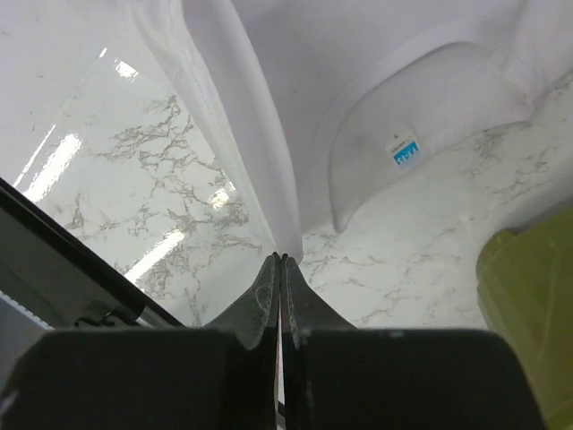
the sticker, width
Use inches.
1
Give me the range from the camera to the sticker. Use inches.
11
